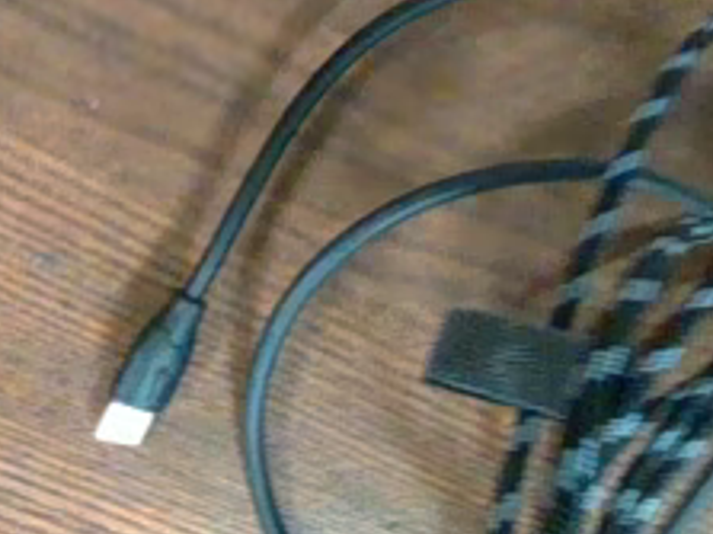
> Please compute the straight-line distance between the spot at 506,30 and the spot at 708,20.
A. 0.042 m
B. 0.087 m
A.
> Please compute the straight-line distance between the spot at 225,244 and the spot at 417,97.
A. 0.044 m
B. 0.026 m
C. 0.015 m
A.
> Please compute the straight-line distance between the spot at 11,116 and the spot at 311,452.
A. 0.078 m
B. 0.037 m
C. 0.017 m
A.
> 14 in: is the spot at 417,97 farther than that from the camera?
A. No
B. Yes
A.
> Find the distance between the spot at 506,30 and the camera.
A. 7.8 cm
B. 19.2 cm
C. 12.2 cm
B.
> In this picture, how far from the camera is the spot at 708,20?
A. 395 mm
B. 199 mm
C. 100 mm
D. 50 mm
B.
